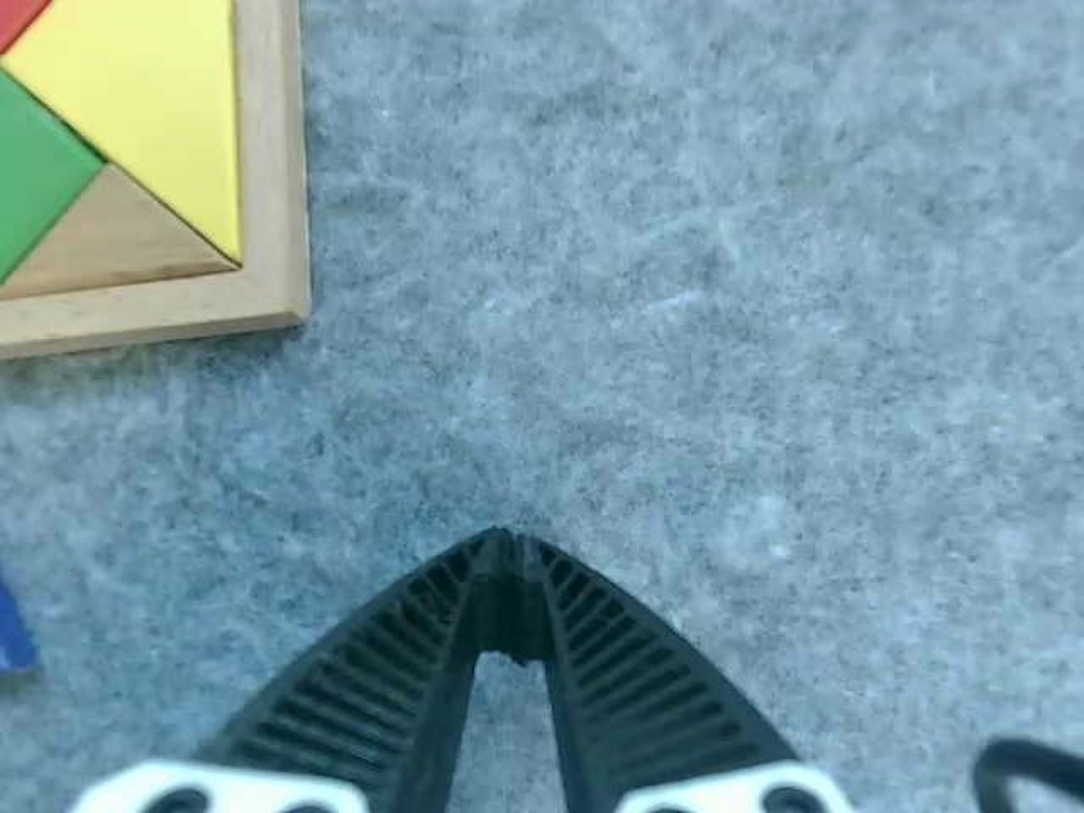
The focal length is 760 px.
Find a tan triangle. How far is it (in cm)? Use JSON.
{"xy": [102, 246], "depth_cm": 14.5}
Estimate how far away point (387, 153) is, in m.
0.15
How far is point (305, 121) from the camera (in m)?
0.15
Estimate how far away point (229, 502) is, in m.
0.14
